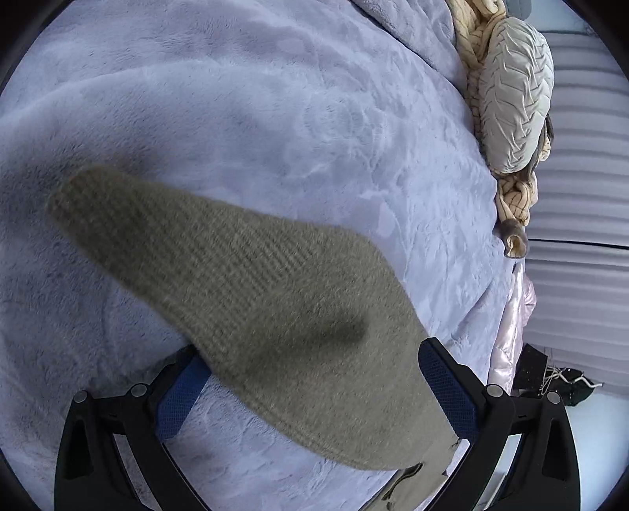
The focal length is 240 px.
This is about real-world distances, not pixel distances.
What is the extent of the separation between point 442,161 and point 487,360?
522 millimetres

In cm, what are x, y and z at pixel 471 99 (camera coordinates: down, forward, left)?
(-30.6, 29.1, -28.4)

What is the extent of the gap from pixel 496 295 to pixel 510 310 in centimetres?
22.8

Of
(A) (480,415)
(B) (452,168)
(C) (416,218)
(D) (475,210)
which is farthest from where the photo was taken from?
(D) (475,210)

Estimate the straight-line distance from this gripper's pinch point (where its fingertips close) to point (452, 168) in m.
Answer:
0.212

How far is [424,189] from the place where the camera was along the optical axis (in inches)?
6.50

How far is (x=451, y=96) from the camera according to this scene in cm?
25.3

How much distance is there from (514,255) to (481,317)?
11.49 inches

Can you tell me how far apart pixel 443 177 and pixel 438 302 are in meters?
0.113

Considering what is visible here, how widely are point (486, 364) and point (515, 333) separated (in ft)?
0.847

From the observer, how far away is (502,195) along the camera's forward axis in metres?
0.413

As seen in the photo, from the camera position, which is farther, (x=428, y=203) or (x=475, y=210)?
(x=475, y=210)

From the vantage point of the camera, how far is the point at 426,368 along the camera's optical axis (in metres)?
0.097

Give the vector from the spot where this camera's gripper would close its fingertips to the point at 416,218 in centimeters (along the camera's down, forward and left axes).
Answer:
(-6.9, 2.7, -7.1)

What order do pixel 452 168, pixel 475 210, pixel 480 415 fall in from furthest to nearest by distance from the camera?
pixel 475 210, pixel 452 168, pixel 480 415

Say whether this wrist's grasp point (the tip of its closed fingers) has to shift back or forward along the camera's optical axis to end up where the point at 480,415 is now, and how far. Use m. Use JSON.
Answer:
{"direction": "back", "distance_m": 0.078}

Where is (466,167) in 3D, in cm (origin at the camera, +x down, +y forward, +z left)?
(-12.4, 23.8, -18.6)

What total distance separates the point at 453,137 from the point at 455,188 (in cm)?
7.8

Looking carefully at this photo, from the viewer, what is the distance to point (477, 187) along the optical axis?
0.291 metres

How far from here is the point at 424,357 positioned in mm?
100

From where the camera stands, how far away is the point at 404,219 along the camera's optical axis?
0.149 m

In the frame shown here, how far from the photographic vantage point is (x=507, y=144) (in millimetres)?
272

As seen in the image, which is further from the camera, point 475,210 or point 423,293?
point 475,210

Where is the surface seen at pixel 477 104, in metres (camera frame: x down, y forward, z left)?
(-0.290, 0.284, -0.286)

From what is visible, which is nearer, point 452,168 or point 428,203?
point 428,203

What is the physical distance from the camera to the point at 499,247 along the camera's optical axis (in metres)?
0.393
